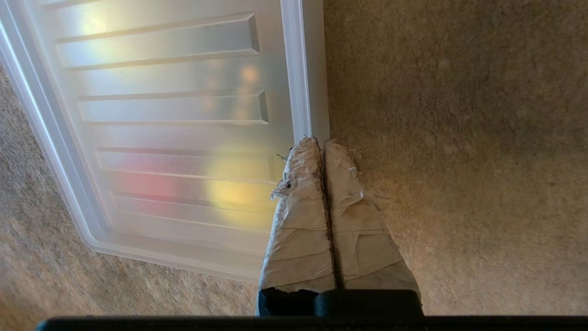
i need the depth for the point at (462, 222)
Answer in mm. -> 197 millimetres, roughly.
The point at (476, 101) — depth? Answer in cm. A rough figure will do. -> I'd estimate 17 centimetres.
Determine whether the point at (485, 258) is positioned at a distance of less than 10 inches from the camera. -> yes
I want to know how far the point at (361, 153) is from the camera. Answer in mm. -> The point at (361, 153) sits about 203 millimetres away.
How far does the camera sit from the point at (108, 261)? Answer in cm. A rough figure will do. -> I'd estimate 36 centimetres.
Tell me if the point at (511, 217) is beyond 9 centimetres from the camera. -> yes
